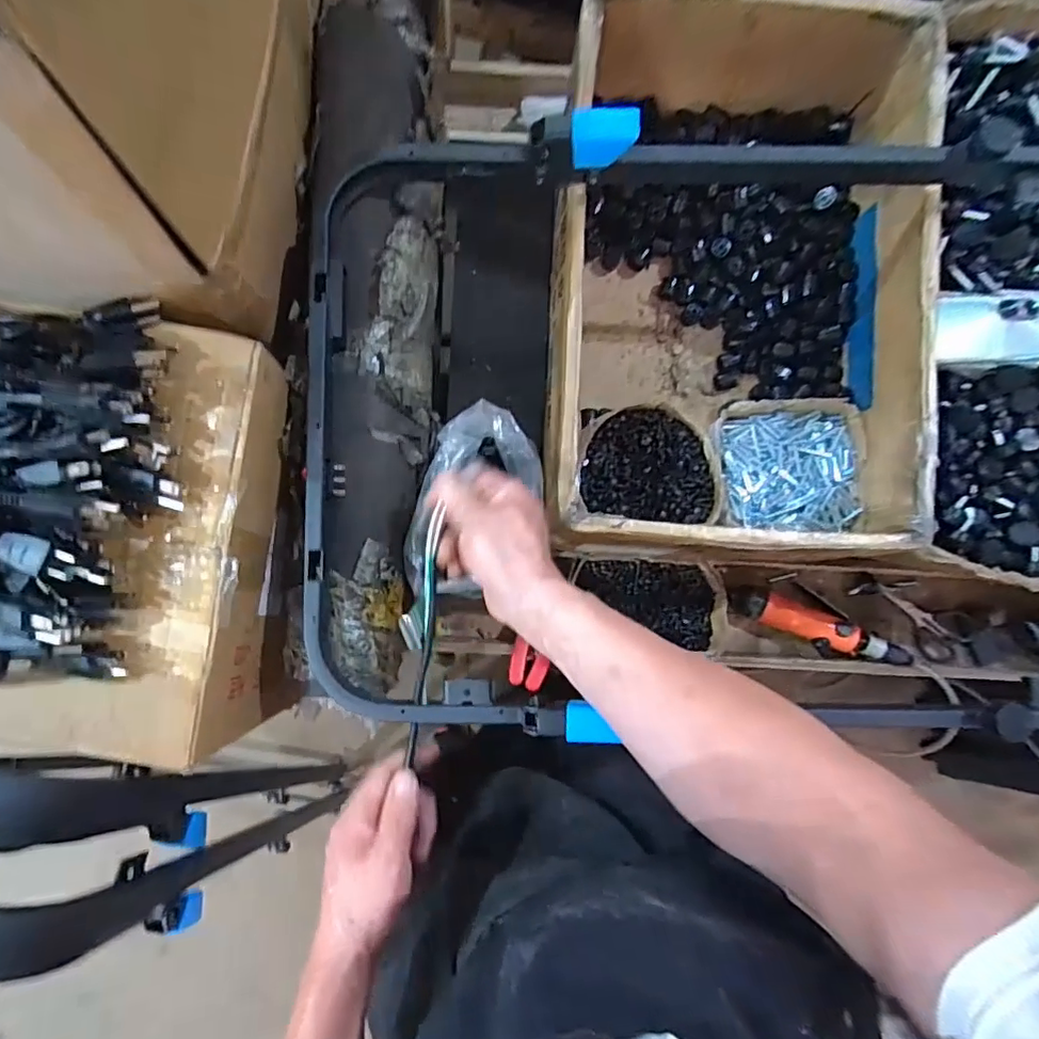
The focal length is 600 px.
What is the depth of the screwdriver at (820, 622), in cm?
73.4
